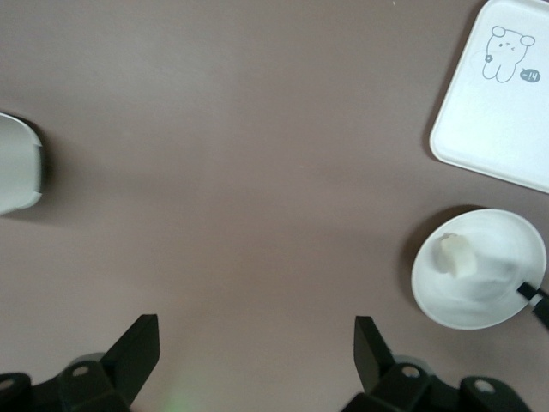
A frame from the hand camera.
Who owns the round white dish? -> I can't tell from the photo who owns it.
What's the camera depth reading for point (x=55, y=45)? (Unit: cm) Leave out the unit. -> 44.9
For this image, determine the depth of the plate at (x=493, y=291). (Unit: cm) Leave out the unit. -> 53.6
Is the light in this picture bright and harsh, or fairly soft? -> The light looks fairly soft, with gentle shadows beside the objects.
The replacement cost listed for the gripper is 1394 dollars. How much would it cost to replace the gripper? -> Replacing the gripper is listed at 1394 dollars.
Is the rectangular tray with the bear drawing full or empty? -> The part of the tray that's in view looks empty.
